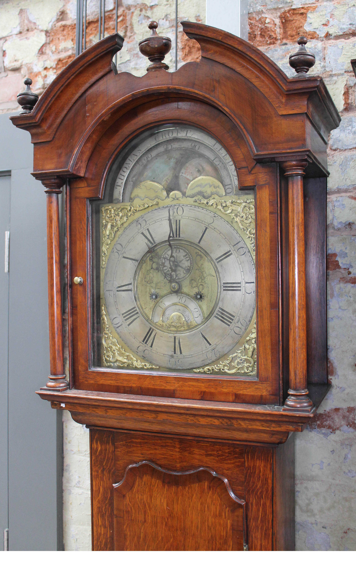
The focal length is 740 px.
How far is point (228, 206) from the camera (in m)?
1.33
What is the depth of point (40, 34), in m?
1.84
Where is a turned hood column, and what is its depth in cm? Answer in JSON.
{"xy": [296, 290], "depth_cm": 128.0}
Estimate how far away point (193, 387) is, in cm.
134.0
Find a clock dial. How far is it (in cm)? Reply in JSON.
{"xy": [175, 254], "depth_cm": 136.9}
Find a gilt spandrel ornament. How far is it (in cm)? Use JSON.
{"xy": [118, 350], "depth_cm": 141.2}
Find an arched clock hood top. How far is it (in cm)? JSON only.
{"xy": [199, 80], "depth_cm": 130.6}
